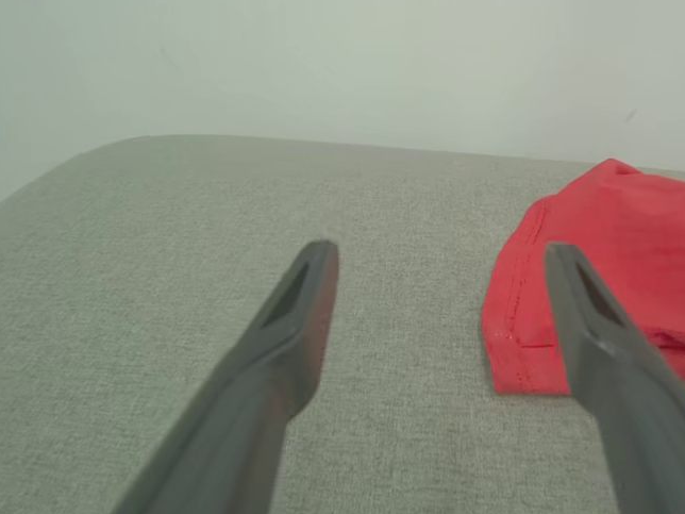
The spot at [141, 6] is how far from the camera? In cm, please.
about 62.6 cm

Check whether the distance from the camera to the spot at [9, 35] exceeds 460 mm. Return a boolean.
true

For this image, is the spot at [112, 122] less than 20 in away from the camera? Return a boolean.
false

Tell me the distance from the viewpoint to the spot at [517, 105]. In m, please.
about 0.605 m

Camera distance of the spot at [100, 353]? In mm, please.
about 270 mm

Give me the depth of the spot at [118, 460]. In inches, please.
about 8.8 in

